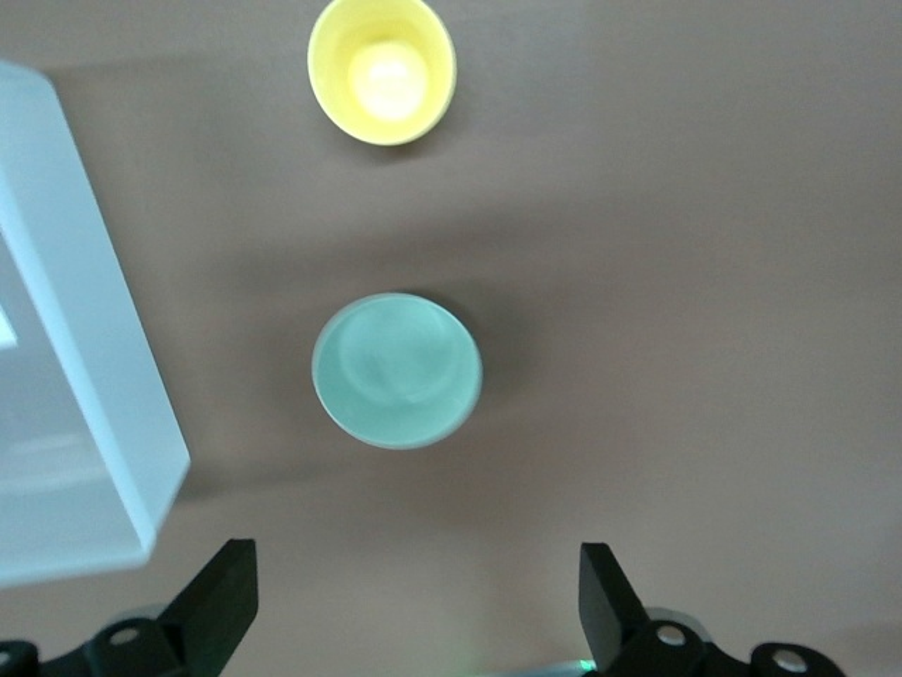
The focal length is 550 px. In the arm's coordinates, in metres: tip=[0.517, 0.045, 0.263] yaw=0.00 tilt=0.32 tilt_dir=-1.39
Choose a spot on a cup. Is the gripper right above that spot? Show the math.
Cup: pixel (396, 360)
Where the gripper would land: (419, 284)
Error right in the image ≈ -0.021 m
Error up in the image ≈ -0.063 m
Image right, in the arm's axes = (cos(yaw), sin(yaw)) = (cos(0.00), sin(0.00)) = (1.000, 0.000)
Image up, in the arm's axes = (-sin(yaw), cos(yaw)) = (0.000, 1.000)
Move = error right * image right + error up * image up = -0.021 * (1.000, 0.000) + (-0.063) * (0.000, 1.000) = (-0.021, -0.063) m
Target = tip + move = (0.517, 0.045) + (-0.021, -0.063) = (0.496, -0.018) m
Distance to move = sqrt((-0.021)^2 + (-0.063)^2) = 0.066 m
Lined up (within 0.02 m)? 0.066 >= 0.02, so no
